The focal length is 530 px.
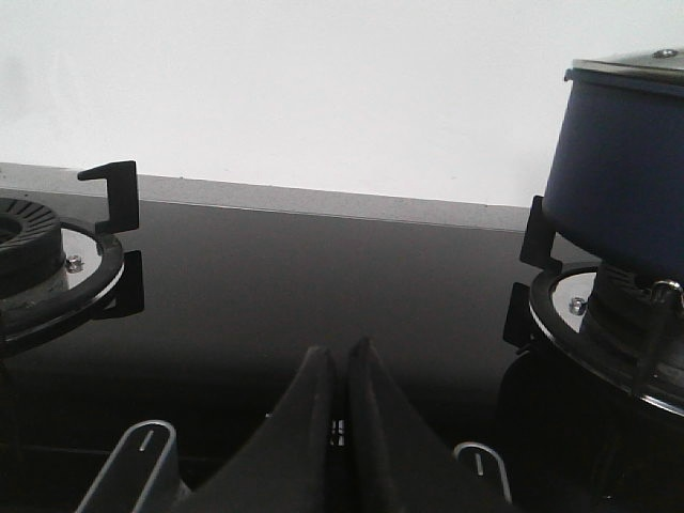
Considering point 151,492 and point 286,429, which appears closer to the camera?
point 286,429

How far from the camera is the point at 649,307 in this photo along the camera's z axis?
0.866 feet

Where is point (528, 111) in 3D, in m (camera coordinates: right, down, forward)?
(0.185, -0.123, 0.528)

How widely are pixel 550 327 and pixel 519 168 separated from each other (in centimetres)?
28.5

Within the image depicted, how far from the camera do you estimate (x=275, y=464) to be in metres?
0.072

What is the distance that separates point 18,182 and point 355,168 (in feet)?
1.052

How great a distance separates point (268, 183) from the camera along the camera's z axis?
0.552 meters

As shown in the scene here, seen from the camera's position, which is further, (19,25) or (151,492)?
(19,25)

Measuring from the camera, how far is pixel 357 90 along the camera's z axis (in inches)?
20.36

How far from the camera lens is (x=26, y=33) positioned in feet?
1.630

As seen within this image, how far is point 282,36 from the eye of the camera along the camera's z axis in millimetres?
498

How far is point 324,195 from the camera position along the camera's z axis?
540 mm

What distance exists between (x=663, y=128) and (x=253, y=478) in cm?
22.4

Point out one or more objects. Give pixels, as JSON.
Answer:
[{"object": "metal-rimmed lid", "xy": [632, 70]}]

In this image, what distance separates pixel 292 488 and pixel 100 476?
0.060m

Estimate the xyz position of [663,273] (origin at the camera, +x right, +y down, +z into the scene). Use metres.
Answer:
(0.141, 0.017, 0.234)

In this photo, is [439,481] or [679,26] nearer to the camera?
[439,481]

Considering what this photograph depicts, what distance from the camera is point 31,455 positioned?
0.206 metres
